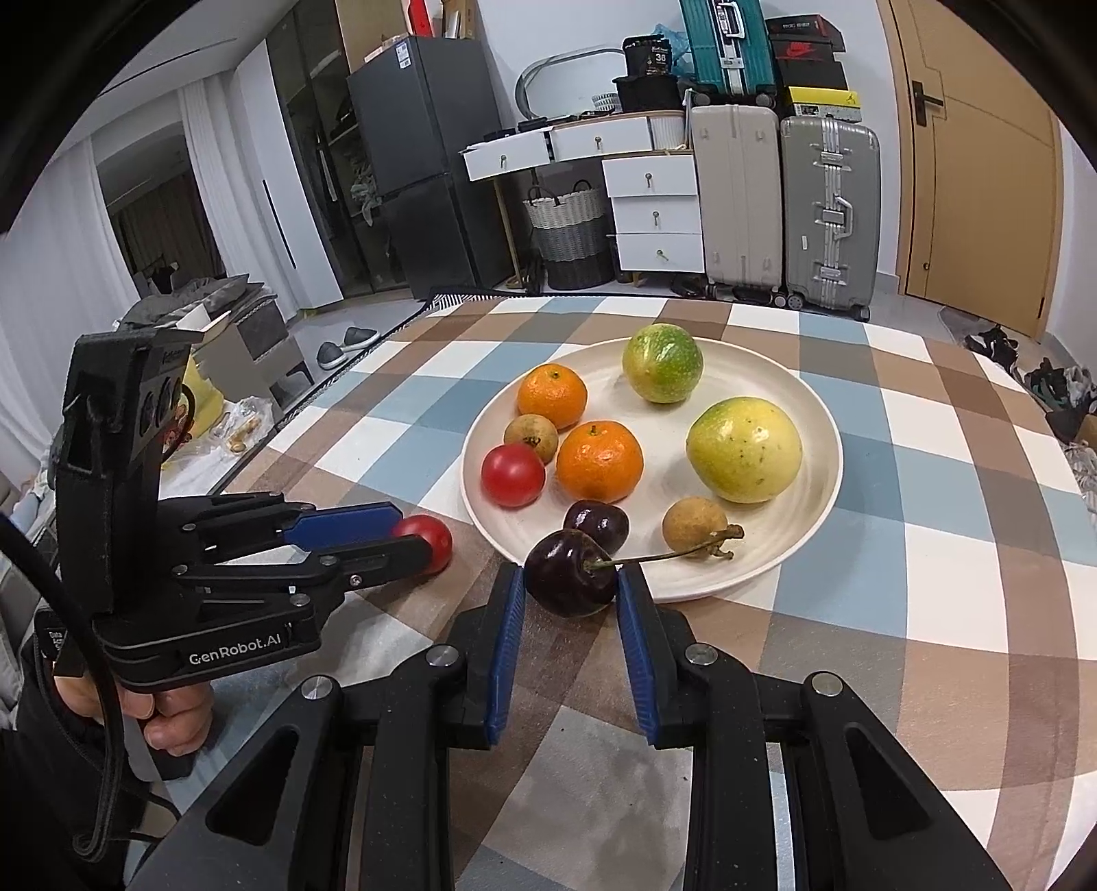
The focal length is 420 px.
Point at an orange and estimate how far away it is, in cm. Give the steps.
Location: (598, 461)
Edge pixels: (556, 456), (644, 466)
Size in pixels = √((644 − 556)² + (466 − 456)²) = 89 px
Physical size ≈ 4.7 cm
Depth = focal length × physical size / size in pixels = 420 × 4.7 / 89 = 22.2 cm
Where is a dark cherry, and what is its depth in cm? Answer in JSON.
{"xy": [571, 574], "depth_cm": 12.6}
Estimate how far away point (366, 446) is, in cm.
33.9
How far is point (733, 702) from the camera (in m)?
0.062
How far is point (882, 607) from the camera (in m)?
0.158
